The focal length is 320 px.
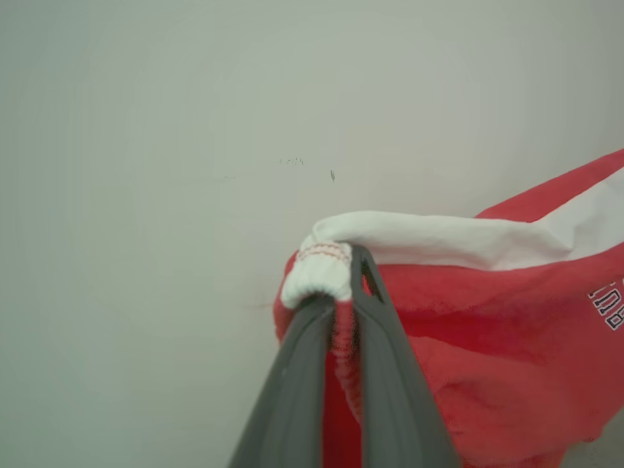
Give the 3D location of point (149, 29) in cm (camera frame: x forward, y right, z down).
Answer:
(19.7, -10.2, -12.8)

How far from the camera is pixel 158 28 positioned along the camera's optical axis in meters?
0.198

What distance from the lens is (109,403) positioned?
0.838 ft

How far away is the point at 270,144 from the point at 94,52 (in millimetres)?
118

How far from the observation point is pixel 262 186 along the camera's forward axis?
9.72 inches

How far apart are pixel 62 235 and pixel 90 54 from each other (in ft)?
0.378

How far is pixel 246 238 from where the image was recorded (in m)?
0.254

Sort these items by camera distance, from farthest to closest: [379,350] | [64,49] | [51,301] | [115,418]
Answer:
[115,418] → [51,301] → [64,49] → [379,350]

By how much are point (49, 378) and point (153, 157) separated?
0.177m

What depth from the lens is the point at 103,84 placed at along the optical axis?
198 mm

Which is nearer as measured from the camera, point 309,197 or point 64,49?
point 64,49

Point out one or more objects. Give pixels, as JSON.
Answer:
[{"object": "garment", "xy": [508, 351]}]

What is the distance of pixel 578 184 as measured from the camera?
0.665 ft

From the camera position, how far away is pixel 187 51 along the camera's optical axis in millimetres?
206

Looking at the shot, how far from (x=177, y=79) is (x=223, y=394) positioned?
25.9 cm

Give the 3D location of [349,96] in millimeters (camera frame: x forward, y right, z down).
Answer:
(292, 35, -130)

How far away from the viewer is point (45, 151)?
19.8 centimetres

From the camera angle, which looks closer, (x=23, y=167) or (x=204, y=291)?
(x=23, y=167)
